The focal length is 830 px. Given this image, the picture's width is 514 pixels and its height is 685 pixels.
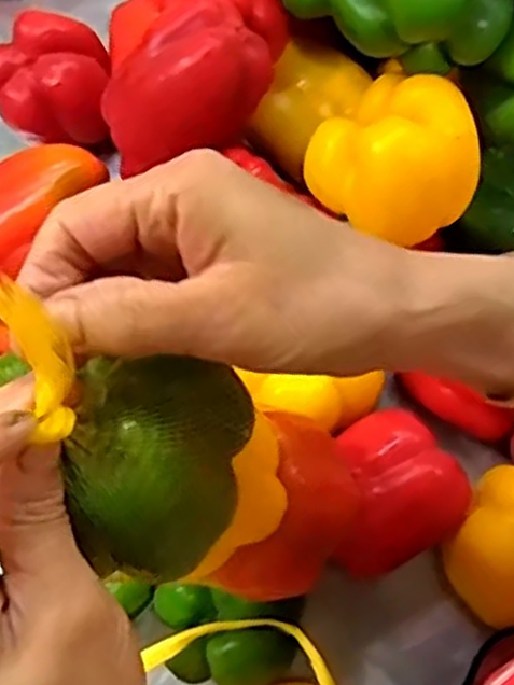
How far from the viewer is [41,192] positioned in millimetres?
526

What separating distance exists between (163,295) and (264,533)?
0.562 ft

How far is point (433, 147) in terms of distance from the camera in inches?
17.27

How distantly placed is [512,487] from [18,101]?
0.408 m

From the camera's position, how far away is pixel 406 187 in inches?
17.77

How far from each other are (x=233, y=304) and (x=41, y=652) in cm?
10.7

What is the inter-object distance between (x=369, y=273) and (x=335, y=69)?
343mm

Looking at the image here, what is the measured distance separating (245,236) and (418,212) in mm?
252

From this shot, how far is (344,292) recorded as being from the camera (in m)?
0.242

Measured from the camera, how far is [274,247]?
0.783 feet

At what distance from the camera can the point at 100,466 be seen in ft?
0.821

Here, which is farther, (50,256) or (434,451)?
(434,451)

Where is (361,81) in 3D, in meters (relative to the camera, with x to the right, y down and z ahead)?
(0.069, -0.172, 0.541)

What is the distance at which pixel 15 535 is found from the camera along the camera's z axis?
237 mm

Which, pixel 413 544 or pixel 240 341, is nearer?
pixel 240 341

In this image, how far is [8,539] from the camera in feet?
0.779

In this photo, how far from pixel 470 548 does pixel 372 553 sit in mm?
57

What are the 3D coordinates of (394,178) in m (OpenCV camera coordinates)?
(0.076, -0.090, 0.449)

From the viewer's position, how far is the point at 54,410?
243 mm

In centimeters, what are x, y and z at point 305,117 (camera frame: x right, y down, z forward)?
(3.3, -14.9, 54.7)
